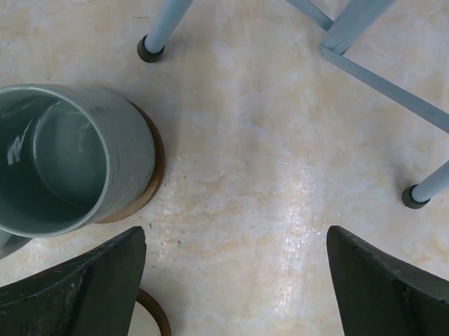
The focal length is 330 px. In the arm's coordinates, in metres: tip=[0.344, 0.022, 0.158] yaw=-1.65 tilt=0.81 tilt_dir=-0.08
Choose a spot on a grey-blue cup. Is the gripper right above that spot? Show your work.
Grey-blue cup: pixel (55, 157)
Spot straight below the gripper: (238, 201)
Error right in the image ≈ -0.148 m
Error up in the image ≈ 0.037 m
Image right, in the arm's axes = (cos(yaw), sin(yaw)) = (cos(-1.65), sin(-1.65)) = (-0.079, -0.997)
Image up, in the arm's axes = (-sin(yaw), cos(yaw)) = (0.997, -0.079)
Move = error right · image right + error up · image up = -0.148 · (-0.079, -0.997) + 0.037 · (0.997, -0.079) = (0.049, 0.145) m
Goal = tip + move = (0.344, 0.022) + (0.049, 0.145) = (0.393, 0.167) m
Distance to move = √(0.049² + 0.145²) = 0.153 m
Lined up (within 0.02 m)? 0.153 ≥ 0.02, so no
